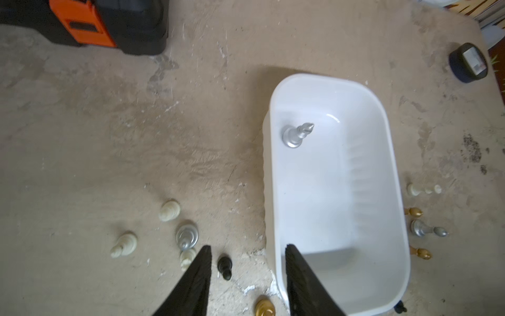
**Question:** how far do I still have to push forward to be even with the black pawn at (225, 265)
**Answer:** Roughly 6.6 cm

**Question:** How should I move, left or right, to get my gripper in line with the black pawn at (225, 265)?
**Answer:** Left

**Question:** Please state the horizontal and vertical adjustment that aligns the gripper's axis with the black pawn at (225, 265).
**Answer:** Left by 2.9 cm; down by 10.9 cm

